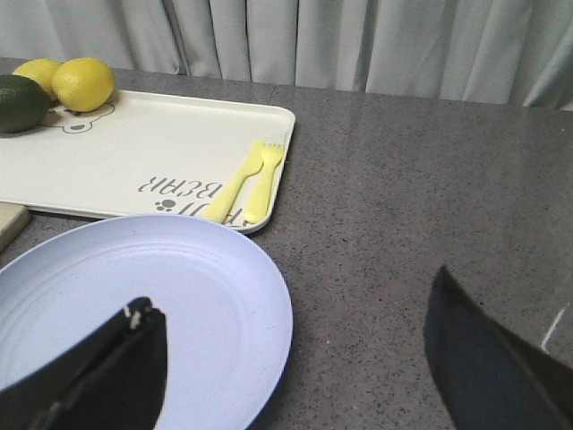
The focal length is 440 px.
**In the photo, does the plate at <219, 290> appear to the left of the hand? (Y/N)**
Y

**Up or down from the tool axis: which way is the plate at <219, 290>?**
In gripper coordinates, the vertical direction toward the plate at <219, 290> is down.

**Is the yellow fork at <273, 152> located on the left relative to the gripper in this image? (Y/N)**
Y

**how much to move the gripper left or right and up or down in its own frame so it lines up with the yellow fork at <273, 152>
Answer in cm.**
To center the yellow fork at <273, 152> on the tool axis, the gripper moves 1.8 cm left and 5.2 cm down.

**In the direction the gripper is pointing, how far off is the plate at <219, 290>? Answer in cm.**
Depth-wise, along the approach, the plate at <219, 290> lies in front of the fingers by 21.1 cm.

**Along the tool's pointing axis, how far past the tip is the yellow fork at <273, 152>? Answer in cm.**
The fingertips would draw even with the yellow fork at <273, 152> after a forward move of 40.3 cm.

